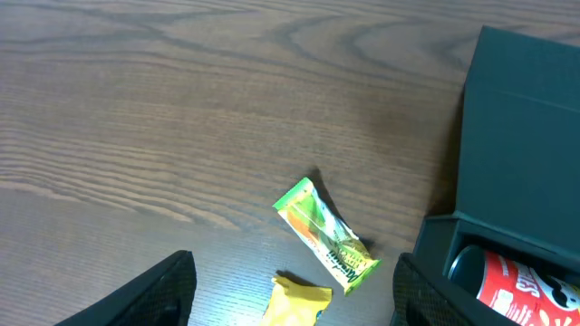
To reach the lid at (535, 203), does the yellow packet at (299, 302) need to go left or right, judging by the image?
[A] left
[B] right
B
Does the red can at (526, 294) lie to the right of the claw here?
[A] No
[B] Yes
B
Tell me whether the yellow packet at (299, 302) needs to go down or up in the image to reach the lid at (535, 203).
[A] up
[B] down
A
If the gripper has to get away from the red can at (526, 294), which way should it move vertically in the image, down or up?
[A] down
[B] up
B
